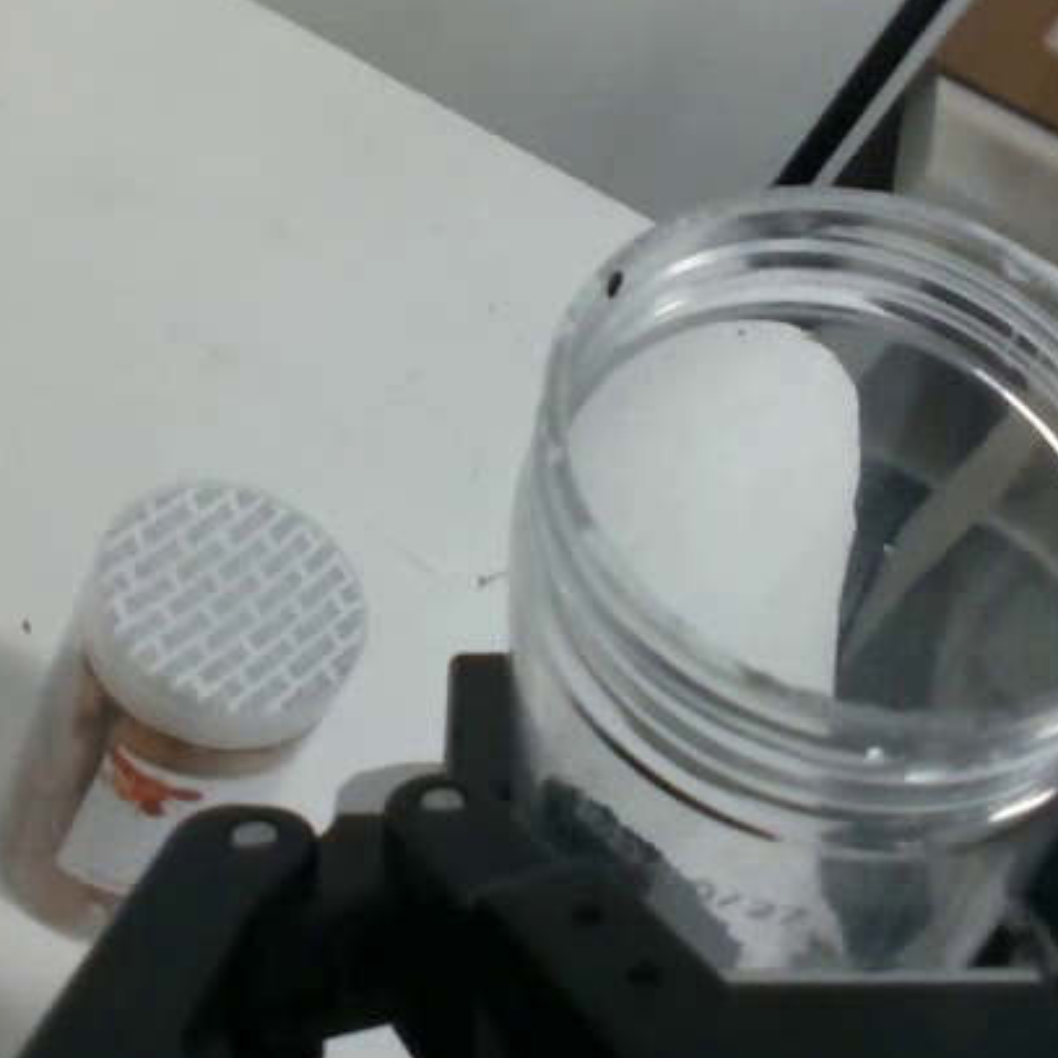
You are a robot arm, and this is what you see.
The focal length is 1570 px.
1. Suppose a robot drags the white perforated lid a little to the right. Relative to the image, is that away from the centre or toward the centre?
toward the centre
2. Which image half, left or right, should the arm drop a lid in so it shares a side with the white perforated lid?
left
